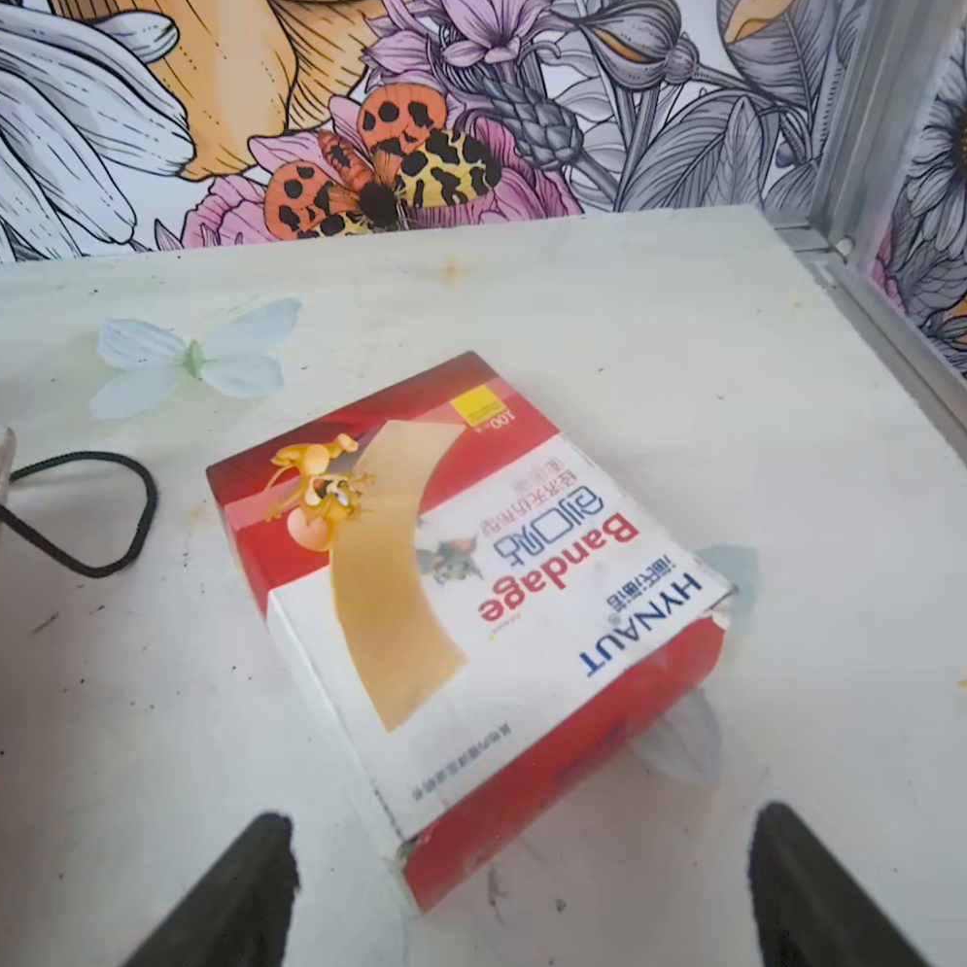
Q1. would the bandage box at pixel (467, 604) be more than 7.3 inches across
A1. nope

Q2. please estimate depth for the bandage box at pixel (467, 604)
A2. around 0.178 metres

